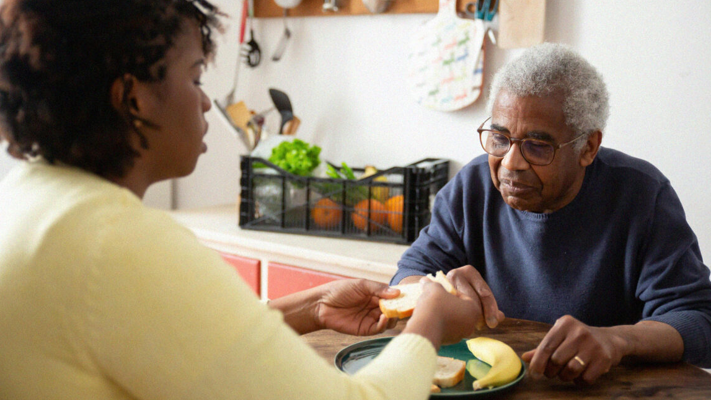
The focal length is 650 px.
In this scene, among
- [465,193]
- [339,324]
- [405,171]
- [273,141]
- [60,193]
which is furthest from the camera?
[273,141]

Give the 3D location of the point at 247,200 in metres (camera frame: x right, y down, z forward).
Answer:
(-0.43, 0.00, 2.57)

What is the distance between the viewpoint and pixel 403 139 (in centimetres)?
275

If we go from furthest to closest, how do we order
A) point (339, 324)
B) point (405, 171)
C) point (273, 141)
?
point (273, 141), point (405, 171), point (339, 324)

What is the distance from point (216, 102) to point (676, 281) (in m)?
2.10

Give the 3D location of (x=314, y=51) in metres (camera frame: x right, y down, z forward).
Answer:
(-0.19, -0.68, 2.98)

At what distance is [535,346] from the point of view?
4.44 ft

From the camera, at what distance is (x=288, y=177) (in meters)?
2.47

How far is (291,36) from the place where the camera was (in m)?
3.05

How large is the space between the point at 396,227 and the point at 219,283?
1.68 meters

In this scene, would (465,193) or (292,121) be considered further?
(292,121)

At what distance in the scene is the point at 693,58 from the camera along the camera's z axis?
2038mm

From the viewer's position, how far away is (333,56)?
2.93 metres

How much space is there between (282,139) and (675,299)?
1.72m

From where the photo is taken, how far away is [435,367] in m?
0.92

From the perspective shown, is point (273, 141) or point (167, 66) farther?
point (273, 141)

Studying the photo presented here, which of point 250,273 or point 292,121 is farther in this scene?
point 292,121

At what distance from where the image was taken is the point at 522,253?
5.68 ft

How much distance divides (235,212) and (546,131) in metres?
1.77

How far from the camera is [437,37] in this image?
2.55 metres

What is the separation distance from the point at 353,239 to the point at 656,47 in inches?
47.9

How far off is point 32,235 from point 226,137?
255 centimetres

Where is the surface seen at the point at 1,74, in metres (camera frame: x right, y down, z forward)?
(-0.42, -0.15, 0.78)
